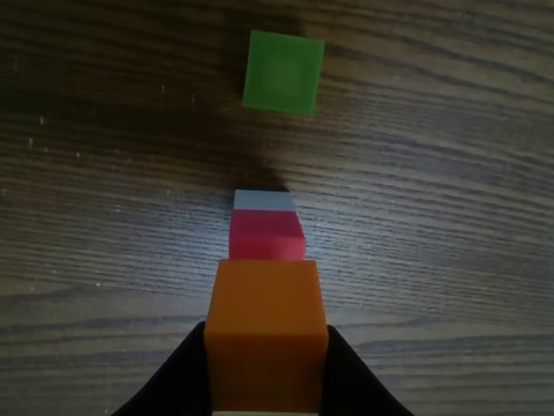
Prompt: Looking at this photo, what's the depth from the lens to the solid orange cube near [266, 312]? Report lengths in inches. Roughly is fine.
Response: About 3 in

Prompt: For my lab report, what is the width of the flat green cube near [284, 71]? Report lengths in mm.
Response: About 26 mm

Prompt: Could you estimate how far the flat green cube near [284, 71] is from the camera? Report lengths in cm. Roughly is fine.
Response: About 13 cm

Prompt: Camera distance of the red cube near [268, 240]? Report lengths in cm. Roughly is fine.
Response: About 12 cm

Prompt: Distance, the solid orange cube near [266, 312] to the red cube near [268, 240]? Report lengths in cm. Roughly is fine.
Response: About 4 cm

